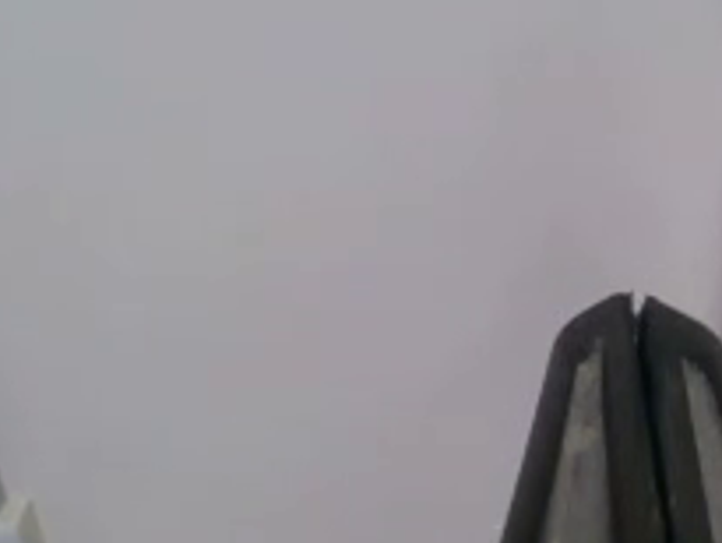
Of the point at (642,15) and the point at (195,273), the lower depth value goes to the point at (642,15).
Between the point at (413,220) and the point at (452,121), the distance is 7.2 cm.
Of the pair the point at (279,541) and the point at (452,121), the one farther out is the point at (279,541).
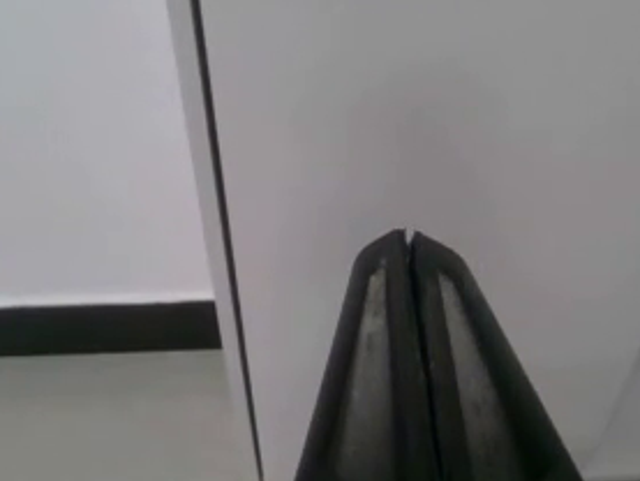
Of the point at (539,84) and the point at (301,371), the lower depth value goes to the point at (539,84).
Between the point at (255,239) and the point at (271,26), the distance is 10.3 cm.
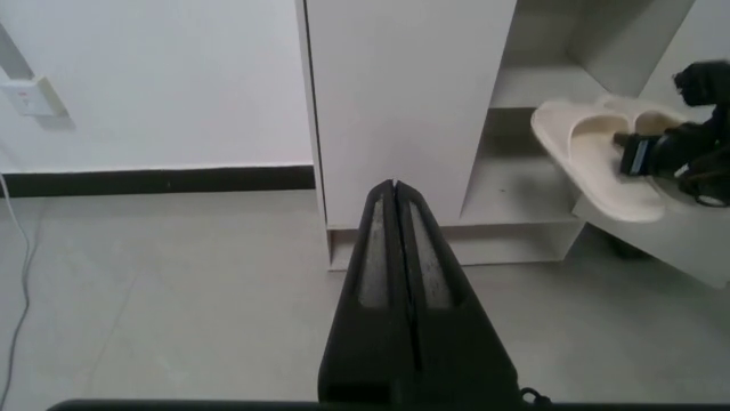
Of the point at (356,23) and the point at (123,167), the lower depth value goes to the point at (356,23).
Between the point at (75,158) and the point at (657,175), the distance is 103.7 cm.
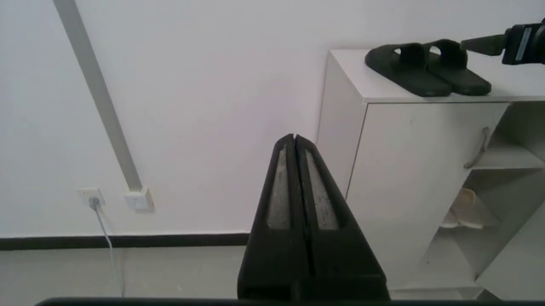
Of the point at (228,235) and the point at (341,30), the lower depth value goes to the point at (341,30).
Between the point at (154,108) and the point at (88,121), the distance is 18.1 cm.
